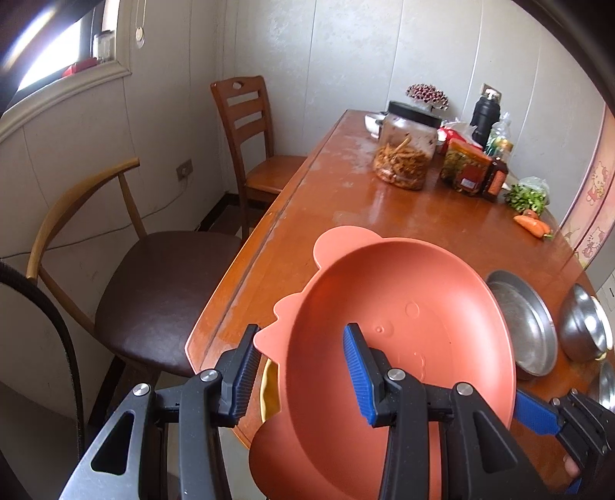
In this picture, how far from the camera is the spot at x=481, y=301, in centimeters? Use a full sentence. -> Measured from the camera, the spot at x=481, y=301 is 12.1 cm away.
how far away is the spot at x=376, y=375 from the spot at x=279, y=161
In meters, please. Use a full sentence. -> In the real scene, the spot at x=279, y=161 and the spot at x=376, y=375 are separated by 1.195 m, point to point.
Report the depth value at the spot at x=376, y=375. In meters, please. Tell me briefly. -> The spot at x=376, y=375 sits 0.076 m from the camera.
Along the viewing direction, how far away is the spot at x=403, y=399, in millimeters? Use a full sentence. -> The range from the camera to the spot at x=403, y=399 is 63 mm.
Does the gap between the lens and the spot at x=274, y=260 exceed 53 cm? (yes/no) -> no
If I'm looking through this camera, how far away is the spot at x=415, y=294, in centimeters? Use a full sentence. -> The distance from the camera to the spot at x=415, y=294 is 14.1 cm.
